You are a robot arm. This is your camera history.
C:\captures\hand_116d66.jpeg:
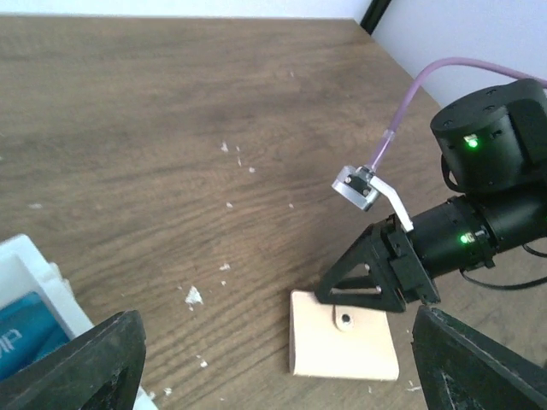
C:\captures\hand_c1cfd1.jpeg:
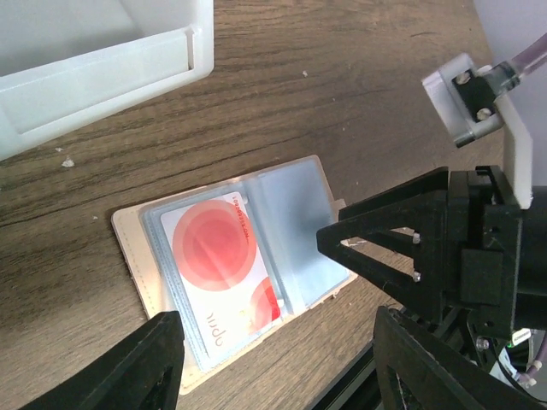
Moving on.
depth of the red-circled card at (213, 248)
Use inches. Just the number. 7.8
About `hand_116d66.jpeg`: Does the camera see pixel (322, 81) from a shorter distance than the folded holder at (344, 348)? no
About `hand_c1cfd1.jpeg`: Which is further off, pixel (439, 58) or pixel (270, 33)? pixel (439, 58)
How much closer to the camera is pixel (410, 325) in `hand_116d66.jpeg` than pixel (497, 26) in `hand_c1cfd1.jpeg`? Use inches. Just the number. 7.6
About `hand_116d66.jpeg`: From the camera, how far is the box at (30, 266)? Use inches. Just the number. 8.0
